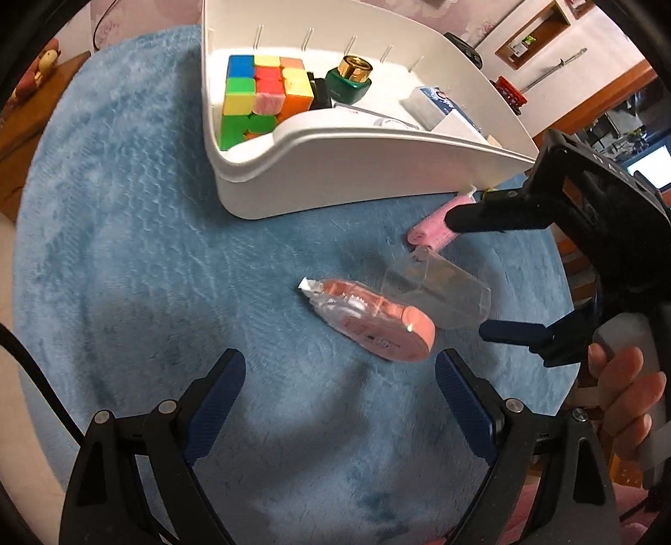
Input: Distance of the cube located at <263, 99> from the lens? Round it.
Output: 13 cm
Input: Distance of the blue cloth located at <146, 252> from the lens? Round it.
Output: 13 cm
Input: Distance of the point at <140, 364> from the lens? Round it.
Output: 11 cm
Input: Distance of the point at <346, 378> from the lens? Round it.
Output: 15 cm
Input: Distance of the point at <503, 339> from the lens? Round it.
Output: 17 cm
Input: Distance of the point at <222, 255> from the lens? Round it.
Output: 15 cm
